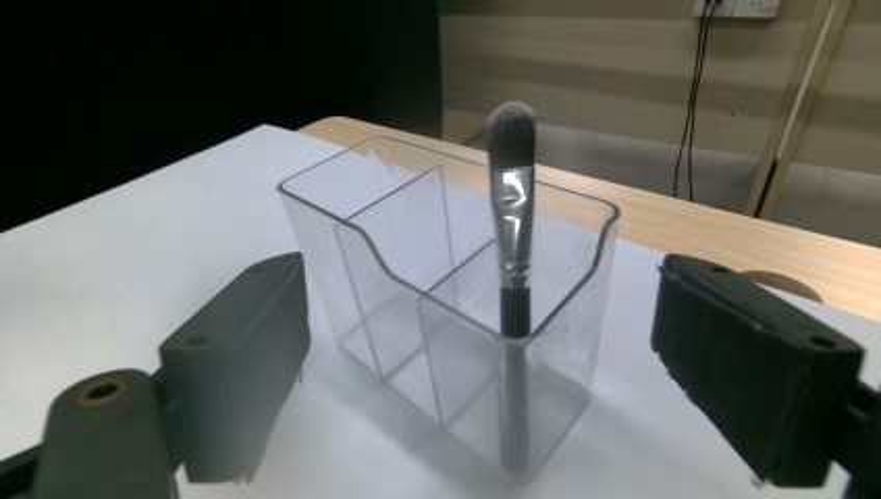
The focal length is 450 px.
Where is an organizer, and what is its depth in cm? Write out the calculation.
Position in the image: (389, 211)
Endpoints: (403, 397), (473, 162)
Apparent size = √((473 - 403)² + (397 - 162)²) = 245 px
Physical size ≈ 11.1 cm
Depth = focal length · physical size / apparent size = 450 · 11.1 / 245 = 20.4 cm
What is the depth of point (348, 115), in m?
1.077
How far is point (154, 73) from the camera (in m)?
0.713
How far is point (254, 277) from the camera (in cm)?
8.6
